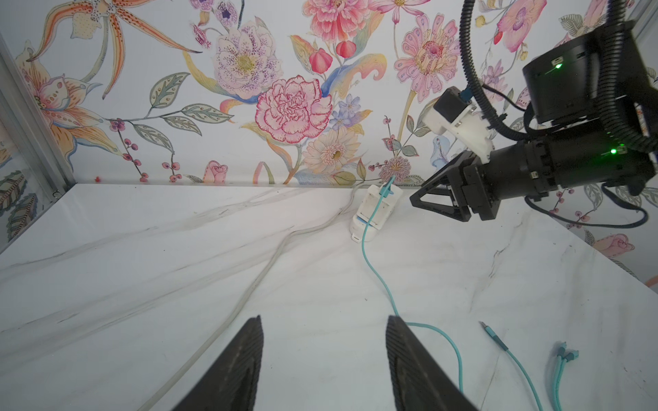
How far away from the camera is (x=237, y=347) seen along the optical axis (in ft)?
0.247

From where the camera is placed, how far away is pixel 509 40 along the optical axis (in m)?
0.502

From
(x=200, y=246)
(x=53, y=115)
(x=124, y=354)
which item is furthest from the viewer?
(x=53, y=115)

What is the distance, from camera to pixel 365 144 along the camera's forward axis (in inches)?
22.11

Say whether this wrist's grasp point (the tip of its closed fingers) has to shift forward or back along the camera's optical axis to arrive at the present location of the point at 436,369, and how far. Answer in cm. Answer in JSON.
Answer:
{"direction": "back", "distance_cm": 2.8}

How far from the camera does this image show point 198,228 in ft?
1.291

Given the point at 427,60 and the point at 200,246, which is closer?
the point at 200,246

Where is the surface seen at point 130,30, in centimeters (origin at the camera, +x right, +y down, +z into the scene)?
(-30.5, -24.7, 36.0)

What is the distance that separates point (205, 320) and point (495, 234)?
58.9 cm

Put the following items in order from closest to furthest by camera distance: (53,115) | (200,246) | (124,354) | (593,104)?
(593,104), (124,354), (200,246), (53,115)

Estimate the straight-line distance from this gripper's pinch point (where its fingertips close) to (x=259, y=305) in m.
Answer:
0.246

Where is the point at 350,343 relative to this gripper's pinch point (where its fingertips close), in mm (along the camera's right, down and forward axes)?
(31, 119, 196)

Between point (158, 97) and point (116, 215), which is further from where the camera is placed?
point (158, 97)

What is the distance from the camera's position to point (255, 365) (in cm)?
8.7

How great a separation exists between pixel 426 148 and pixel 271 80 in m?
0.414

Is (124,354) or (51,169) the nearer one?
(124,354)

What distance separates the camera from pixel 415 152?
24.00 inches

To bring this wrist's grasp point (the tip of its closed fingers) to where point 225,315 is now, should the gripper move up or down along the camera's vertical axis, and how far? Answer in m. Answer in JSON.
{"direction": "down", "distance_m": 0.086}

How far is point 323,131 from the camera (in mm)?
520

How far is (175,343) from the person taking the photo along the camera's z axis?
0.855 ft

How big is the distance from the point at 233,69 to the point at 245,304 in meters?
0.373

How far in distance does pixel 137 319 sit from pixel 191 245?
0.370 feet

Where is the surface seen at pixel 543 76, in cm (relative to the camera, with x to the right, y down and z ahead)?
(20.0, -10.7, 21.2)

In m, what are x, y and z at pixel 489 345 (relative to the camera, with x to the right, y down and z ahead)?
(0.227, 0.189, 0.320)

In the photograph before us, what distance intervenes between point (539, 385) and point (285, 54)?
1.955ft

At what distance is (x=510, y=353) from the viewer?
0.315 m

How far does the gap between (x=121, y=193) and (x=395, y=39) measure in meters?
0.588
